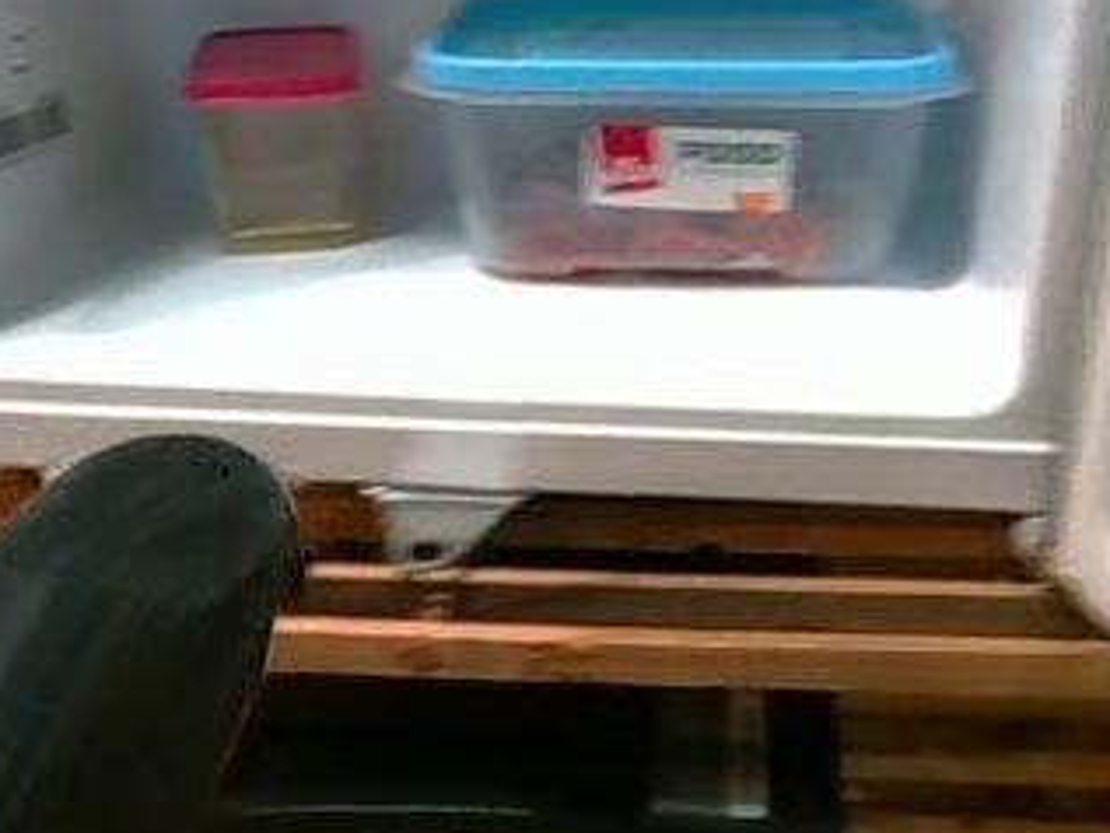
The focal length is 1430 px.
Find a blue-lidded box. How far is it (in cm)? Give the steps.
Location: (639, 131)
Edges: (446, 134), (926, 134)
Size in the image = 926 - 446 = 480 px
Actual size ≈ 16.3 cm
Distance from the camera = focal length * actual size / size in the image = 1430 * 16.3 / 480 = 48.6 cm
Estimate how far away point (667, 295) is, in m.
0.505
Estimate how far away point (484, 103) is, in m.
0.481
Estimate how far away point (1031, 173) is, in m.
0.403
